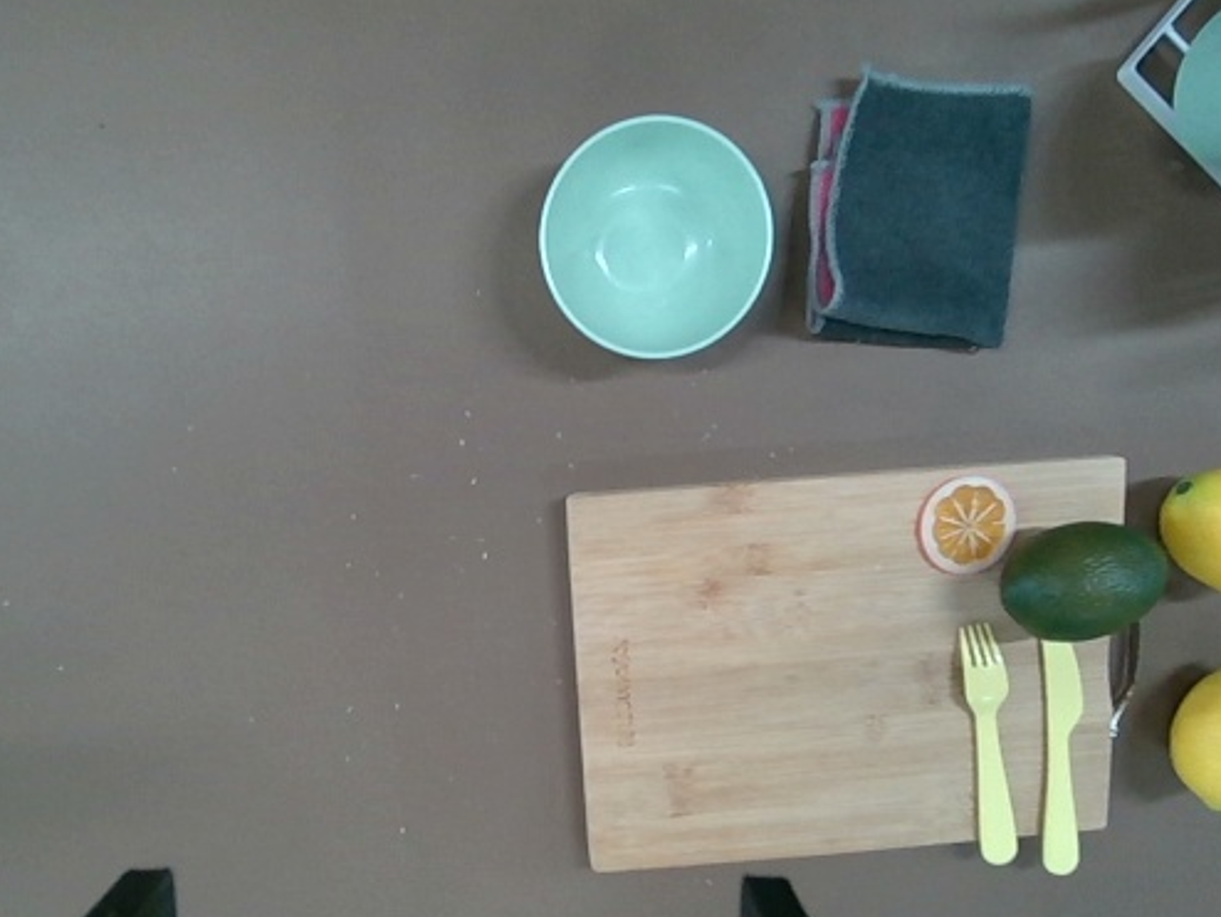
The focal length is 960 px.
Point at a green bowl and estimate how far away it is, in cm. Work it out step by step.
Location: (658, 211)
Endpoints: (656, 117), (656, 357)
Apparent size = 357 - 117 = 240 px
Real size ≈ 12.0 cm
Depth = focal length * real size / apparent size = 960 * 12.0 / 240 = 48.0 cm
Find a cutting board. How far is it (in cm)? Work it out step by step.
Location: (774, 713)
Endpoints: (842, 474), (870, 849)
Apparent size = sqrt((870 - 842)^2 + (849 - 474)^2) = 376 px
Real size ≈ 23.7 cm
Depth = focal length * real size / apparent size = 960 * 23.7 / 376 = 60.5 cm
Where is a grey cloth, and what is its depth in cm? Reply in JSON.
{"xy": [915, 238], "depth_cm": 51.8}
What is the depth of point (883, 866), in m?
0.61
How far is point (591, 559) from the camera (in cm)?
55.8
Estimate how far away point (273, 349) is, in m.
0.55
